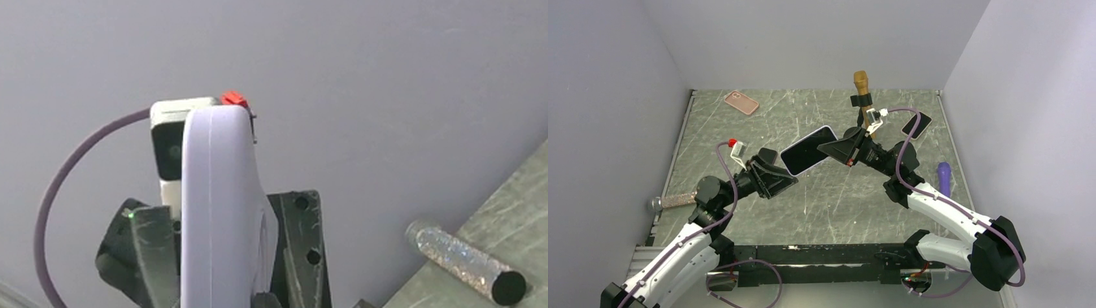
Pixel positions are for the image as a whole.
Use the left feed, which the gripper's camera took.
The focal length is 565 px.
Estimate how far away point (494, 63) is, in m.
0.699
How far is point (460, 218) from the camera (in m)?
0.775
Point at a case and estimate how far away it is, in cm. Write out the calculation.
Pixel: (218, 260)
Endpoints: (181, 301), (251, 301)
Span in pixels = 251 - 181 = 70 px
Physical span ~ 1.3 cm
Depth = focal length * physical span / span in pixels = 565 * 1.3 / 70 = 10.5 cm
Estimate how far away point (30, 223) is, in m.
0.774
